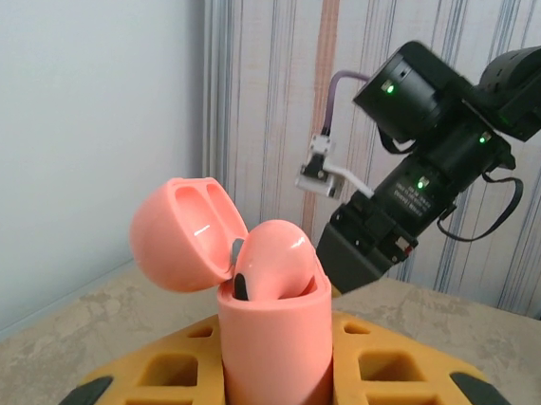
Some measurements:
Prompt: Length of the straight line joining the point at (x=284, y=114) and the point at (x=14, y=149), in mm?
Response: 493mm

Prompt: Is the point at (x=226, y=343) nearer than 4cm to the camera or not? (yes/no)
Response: No

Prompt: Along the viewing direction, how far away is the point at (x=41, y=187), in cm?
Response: 60.1cm

